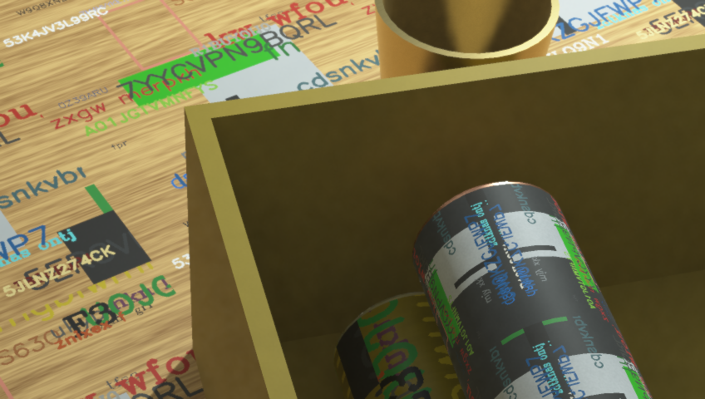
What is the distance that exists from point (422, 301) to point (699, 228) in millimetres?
133

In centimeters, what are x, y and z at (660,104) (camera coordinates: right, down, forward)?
(10.9, -3.4, 60.2)

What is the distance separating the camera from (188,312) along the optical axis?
651 millimetres

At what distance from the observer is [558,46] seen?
77.7cm

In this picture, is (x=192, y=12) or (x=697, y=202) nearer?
(x=697, y=202)

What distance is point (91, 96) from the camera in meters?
0.74

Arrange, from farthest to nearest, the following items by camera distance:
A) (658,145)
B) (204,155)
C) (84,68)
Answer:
(84,68) > (658,145) > (204,155)

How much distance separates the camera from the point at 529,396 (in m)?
0.50

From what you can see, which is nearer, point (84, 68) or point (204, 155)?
point (204, 155)

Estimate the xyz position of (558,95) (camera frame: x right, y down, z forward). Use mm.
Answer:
(71, -36, 586)

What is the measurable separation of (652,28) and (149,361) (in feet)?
0.98

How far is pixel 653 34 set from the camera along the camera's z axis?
786 millimetres

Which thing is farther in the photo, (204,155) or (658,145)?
(658,145)

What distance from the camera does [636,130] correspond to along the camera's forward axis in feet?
2.00

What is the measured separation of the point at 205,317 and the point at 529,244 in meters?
0.12

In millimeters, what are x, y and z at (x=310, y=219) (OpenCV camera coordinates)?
(-15, 7, 596)

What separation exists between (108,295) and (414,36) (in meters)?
0.16

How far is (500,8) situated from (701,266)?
5.13 inches

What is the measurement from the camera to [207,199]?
1.750 ft

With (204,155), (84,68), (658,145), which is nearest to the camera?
(204,155)

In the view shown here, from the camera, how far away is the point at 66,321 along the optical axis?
0.65 metres

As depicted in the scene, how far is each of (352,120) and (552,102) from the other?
0.07m

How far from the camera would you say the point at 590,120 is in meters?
0.60
